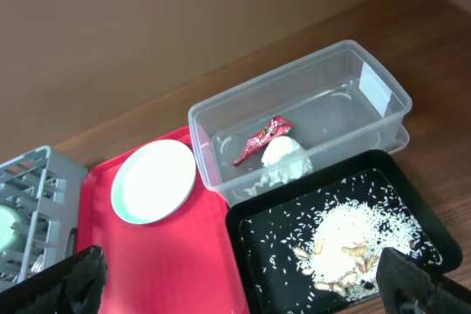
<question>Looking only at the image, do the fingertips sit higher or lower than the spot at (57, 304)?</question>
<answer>higher</answer>
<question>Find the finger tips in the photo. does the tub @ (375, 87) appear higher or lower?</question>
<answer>higher</answer>
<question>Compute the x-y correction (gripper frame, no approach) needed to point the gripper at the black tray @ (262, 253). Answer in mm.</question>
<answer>29 mm to the right / 243 mm down</answer>
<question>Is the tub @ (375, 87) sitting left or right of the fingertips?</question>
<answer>right</answer>
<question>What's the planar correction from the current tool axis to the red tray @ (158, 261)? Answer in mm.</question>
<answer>143 mm to the left / 288 mm down</answer>
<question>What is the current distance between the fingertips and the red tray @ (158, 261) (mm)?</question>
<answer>431 mm</answer>
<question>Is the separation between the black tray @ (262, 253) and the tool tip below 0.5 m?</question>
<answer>yes</answer>
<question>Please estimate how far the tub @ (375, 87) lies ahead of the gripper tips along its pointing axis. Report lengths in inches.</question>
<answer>15.5 in</answer>
